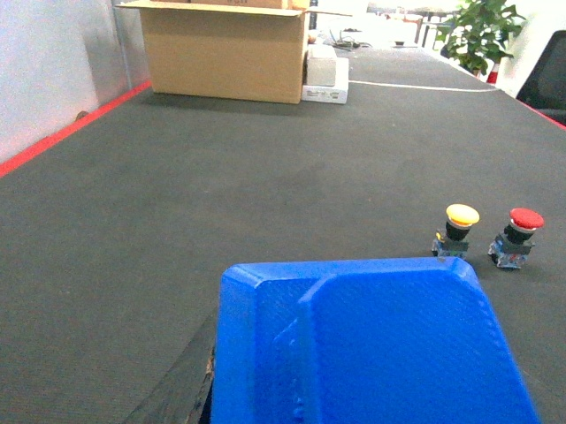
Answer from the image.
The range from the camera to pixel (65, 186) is 24 in.
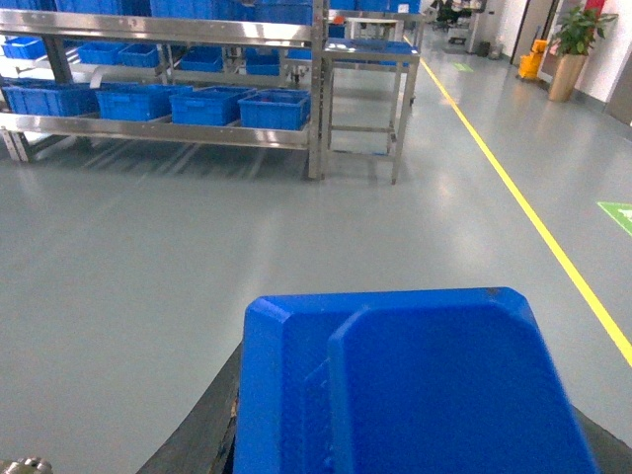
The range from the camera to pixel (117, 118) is 94 in.
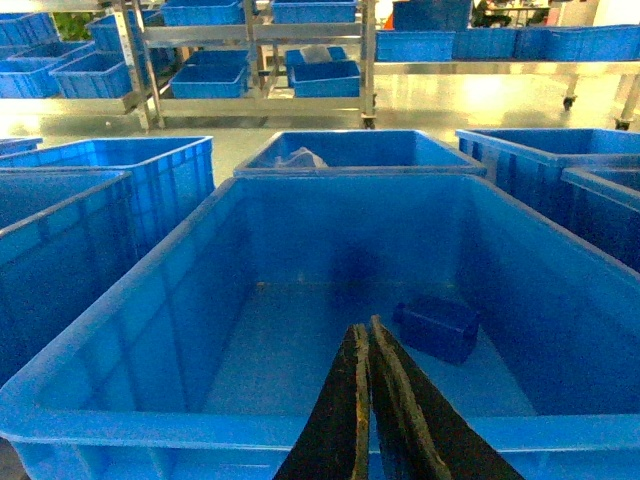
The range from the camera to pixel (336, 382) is 3 in.
